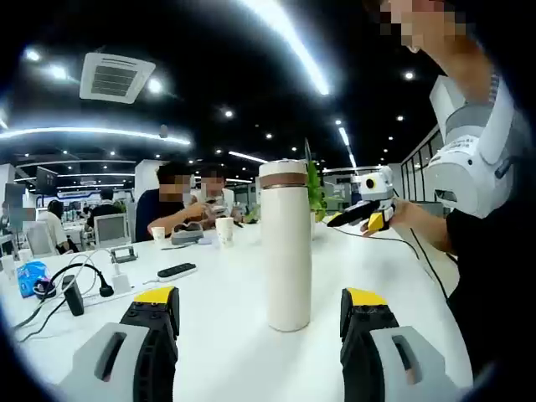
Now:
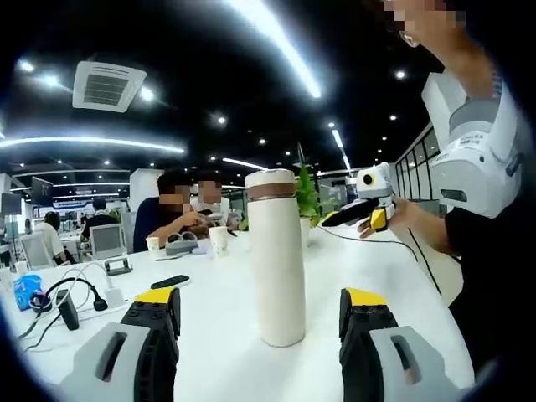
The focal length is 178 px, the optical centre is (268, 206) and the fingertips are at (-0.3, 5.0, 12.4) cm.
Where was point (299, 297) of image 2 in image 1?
[307, 285]
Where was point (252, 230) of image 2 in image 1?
[263, 219]
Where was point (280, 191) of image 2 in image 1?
[292, 180]
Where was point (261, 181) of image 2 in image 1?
[275, 170]
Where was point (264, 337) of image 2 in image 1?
[271, 322]
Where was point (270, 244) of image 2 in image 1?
[282, 231]
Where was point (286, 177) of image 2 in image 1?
[299, 168]
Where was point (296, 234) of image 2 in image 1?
[306, 224]
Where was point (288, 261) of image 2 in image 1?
[297, 250]
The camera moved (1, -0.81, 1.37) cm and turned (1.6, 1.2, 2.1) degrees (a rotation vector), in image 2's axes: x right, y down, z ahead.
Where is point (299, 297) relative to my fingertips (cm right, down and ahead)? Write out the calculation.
In image 1: (307, 285)
Lens distortion: too large to triangulate
Depth: about 18.9 cm
Right of the camera: about 3.7 cm
Down from the camera: about 10.7 cm
Offset = (right, down, depth) - fingertips = (3.7, 10.7, 18.9) - (-0.3, 5.0, 12.4) = (4.0, 5.7, 6.5) cm
Between the fingers? no
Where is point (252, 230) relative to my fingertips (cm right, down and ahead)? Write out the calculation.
In image 1: (263, 219)
Lens distortion: small
With the camera's turn undone = (263, 219) rotated by (-1.6, -1.2, -2.1) degrees = (260, 224)
Disparity in x = 260 - 252 = 8 px, too small to triangulate
Depth: about 19.3 cm
Right of the camera = (x - centre x) * depth / focal length = (252 - 268) * 19.3 / 178 = -1.7 cm
Down from the camera = (y - centre y) * depth / focal length = (230 - 206) * 19.3 / 178 = 2.6 cm
Offset = (right, down, depth) - fingertips = (-1.7, 2.6, 19.3) - (-0.3, 5.0, 12.4) = (-1.4, -2.4, 6.9) cm
Between the fingers? no
